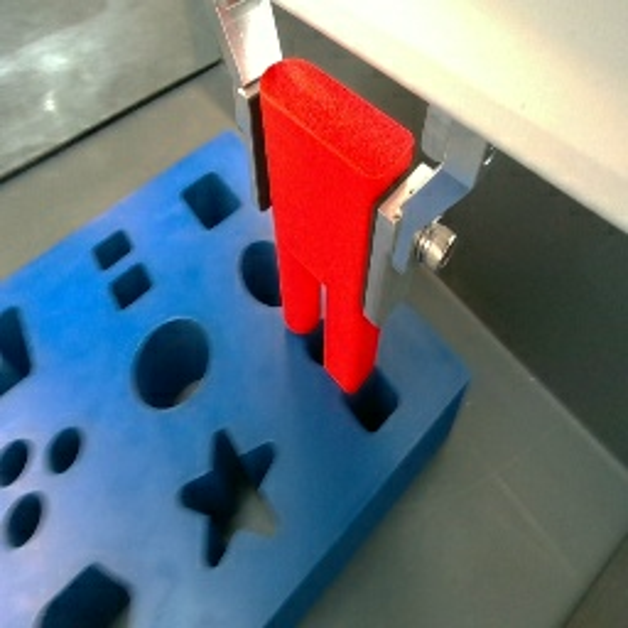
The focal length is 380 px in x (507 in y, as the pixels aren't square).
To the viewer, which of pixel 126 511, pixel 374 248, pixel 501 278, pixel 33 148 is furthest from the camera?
pixel 33 148

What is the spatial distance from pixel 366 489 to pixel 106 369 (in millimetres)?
144

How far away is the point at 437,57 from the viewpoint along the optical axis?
0.07 metres

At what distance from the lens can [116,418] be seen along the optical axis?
19.0cm

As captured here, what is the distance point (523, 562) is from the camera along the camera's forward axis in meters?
0.19

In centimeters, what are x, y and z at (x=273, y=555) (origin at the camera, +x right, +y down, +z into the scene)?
(-1.4, 7.3, 15.4)

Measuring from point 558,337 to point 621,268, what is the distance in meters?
0.04

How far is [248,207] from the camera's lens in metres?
0.26

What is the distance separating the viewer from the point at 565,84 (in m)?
0.06

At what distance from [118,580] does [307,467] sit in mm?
85

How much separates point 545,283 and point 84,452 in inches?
9.90

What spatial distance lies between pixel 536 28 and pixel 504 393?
198 millimetres

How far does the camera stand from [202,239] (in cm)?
24.4

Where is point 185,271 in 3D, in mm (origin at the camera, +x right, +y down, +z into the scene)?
(-74, -20, 233)

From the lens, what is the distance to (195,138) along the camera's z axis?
0.39 m

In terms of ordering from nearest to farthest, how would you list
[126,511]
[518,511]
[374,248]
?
[374,248], [126,511], [518,511]

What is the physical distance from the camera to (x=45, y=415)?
0.639 feet

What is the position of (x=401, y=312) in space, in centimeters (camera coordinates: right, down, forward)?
(5.0, 0.0, 20.3)

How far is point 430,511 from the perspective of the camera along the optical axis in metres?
0.20

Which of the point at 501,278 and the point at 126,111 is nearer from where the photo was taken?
the point at 501,278

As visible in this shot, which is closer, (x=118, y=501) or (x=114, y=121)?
(x=118, y=501)

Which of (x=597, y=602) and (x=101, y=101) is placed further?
(x=101, y=101)

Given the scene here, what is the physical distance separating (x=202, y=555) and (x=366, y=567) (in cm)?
8.5
